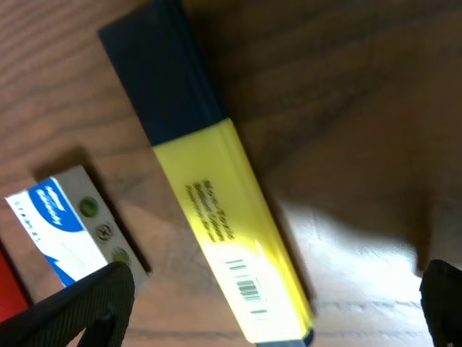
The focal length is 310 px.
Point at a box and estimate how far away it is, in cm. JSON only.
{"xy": [64, 216], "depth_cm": 10.6}
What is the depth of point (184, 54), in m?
0.080
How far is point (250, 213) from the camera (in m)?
0.093
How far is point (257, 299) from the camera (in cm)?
10.2
